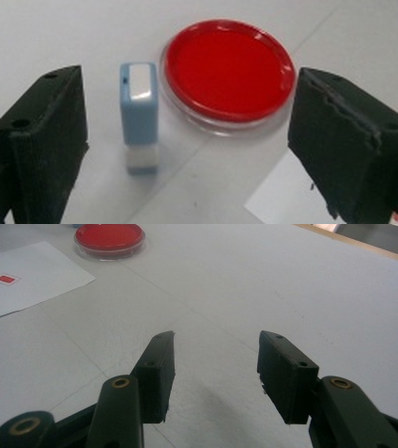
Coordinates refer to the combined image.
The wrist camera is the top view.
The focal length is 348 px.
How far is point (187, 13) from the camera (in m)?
0.244
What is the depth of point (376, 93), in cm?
21.6
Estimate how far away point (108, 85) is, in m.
0.205
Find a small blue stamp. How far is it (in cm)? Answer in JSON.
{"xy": [138, 115], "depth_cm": 15.1}
